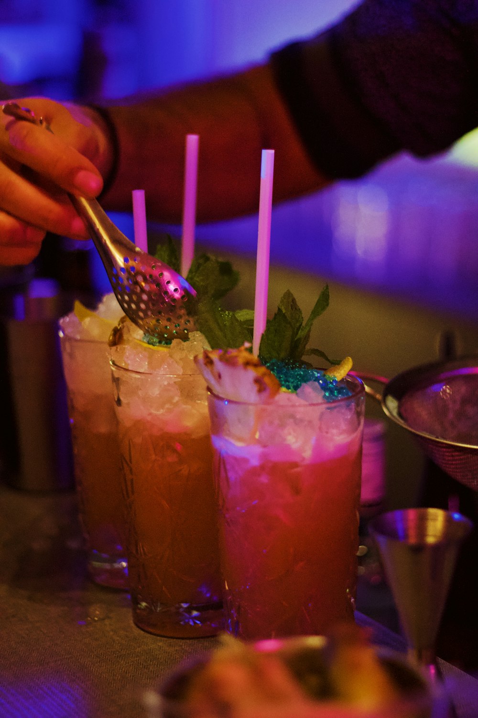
> The length of the tall cocktail glass at column 169, row 490 is what?
1: 28.8 cm 2: 15.4 cm
2
> What is the distance between the camera and the tall cocktail glass at column 169, row 490?
1: 119.6 cm 2: 35.8 cm 3: 218.5 cm 4: 65.4 cm
4
> Find the true width of the pink drinking straw at column 262, row 248. (Unit: centimetres)
0.6 cm.
> Compute the norm of the vector from the tall cocktail glass at column 169, row 490 to the pink drinking straw at column 262, row 248.
1: 14.1 cm 2: 7.5 cm
1
